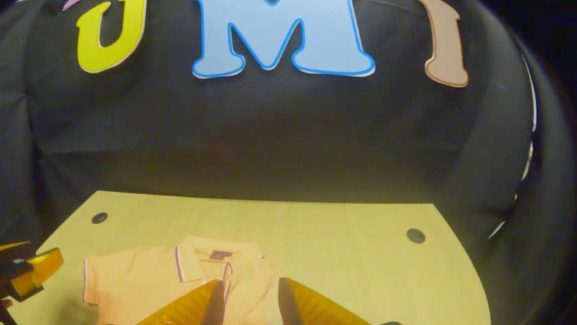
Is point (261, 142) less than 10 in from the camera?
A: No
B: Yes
A
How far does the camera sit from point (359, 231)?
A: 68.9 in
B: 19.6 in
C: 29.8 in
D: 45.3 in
B
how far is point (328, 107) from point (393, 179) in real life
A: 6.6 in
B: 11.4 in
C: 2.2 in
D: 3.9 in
B
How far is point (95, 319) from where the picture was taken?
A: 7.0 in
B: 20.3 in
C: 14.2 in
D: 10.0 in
A
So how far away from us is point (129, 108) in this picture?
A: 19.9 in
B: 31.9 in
A
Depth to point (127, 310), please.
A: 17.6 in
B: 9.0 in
B
